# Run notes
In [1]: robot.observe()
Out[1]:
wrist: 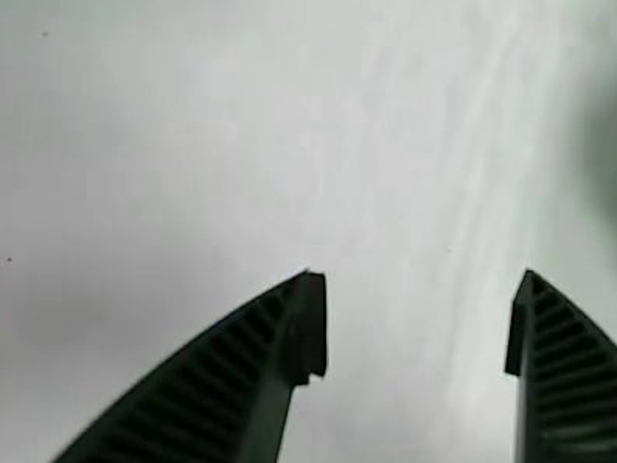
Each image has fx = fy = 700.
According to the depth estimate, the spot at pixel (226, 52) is 22.2 centimeters from the camera.
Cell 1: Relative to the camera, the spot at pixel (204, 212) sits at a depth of 24.0 centimeters.
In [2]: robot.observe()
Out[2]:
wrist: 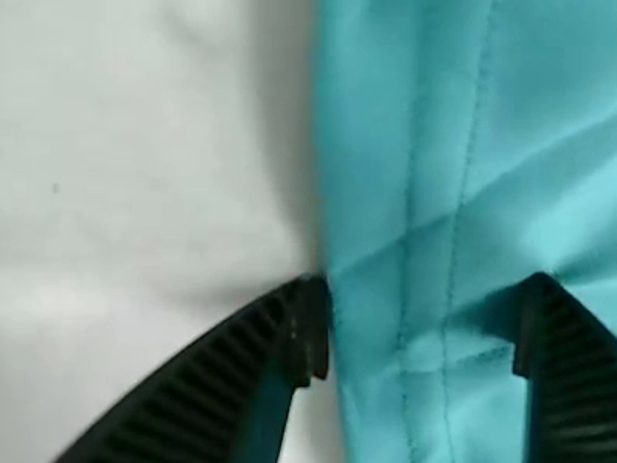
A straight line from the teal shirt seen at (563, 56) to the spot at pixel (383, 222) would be 4.0 centimeters long.
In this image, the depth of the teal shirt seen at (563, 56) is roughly 10.6 centimeters.
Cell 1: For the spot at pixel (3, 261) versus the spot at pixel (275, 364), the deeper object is the spot at pixel (3, 261).
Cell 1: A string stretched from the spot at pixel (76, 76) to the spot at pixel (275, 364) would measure 15.7 centimeters.
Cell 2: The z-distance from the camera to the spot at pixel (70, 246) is 12.1 centimeters.
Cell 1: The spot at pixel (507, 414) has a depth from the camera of 24.9 centimeters.
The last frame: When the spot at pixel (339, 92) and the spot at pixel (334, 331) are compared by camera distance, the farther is the spot at pixel (334, 331).
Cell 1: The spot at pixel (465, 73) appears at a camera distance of 21.4 centimeters.
